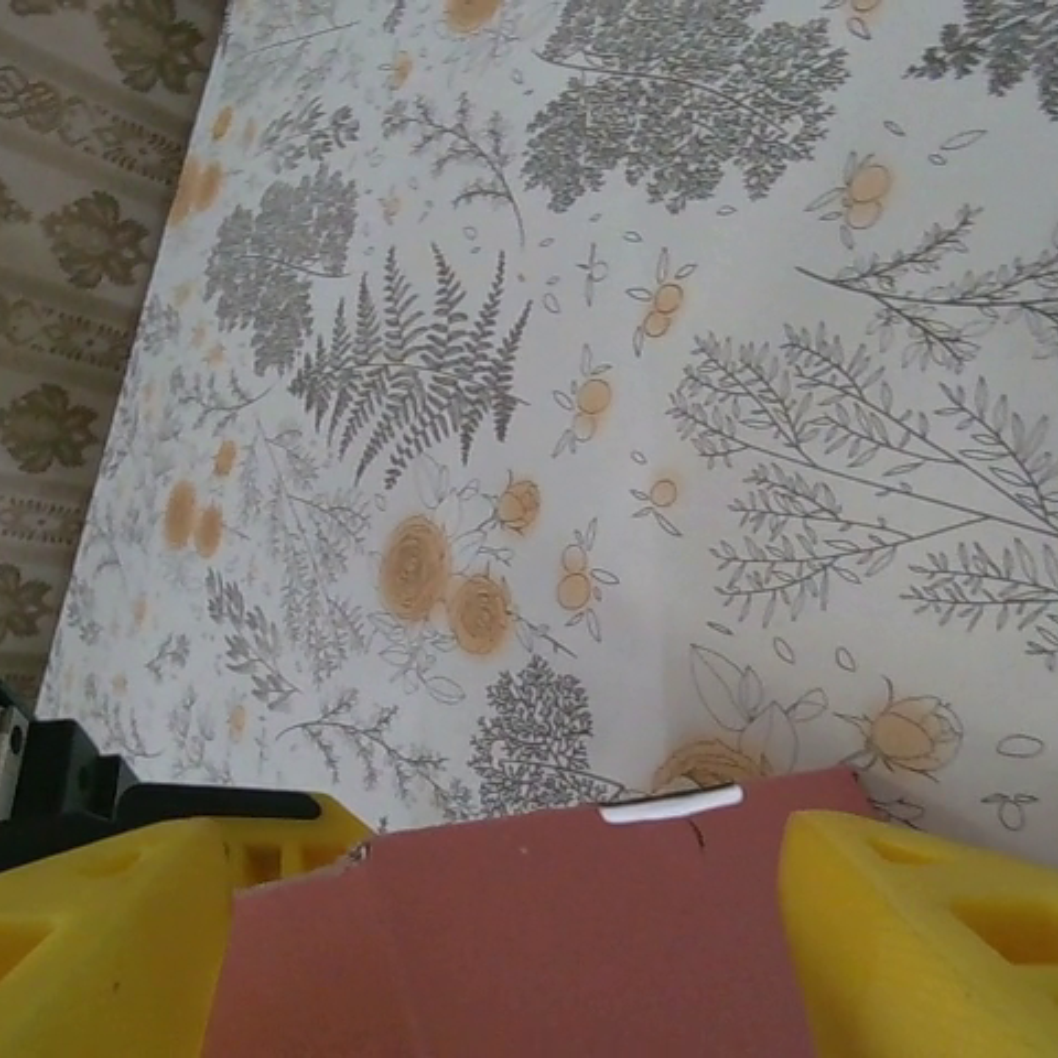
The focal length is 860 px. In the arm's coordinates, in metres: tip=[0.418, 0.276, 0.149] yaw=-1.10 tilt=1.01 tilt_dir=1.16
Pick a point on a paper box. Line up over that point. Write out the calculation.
Paper box: at (571, 931)
Spot straight below the gripper: (943, 806)
Gap right in the picture ~ -0.022 m
Gap up in the picture ~ -0.014 m
Picture right, in the arm's axes = (cos(yaw), sin(yaw)) = (cos(-1.10), sin(-1.10)) = (0.454, -0.891)
Picture up, in the arm's axes = (-sin(yaw), cos(yaw)) = (0.891, 0.454)
Move = gap right * picture right + gap up * picture up = -0.022 * (0.454, -0.891) + (-0.014) * (0.891, 0.454) = (-0.022, 0.013) m
Goal = tip + move = (0.418, 0.276) + (-0.022, 0.013) = (0.396, 0.289) m
Length of the move = sqrt((-0.022)**2 + 0.013**2) = 0.026 m
Lined up already (within 0.02 m)? 0.026 >= 0.02, so no
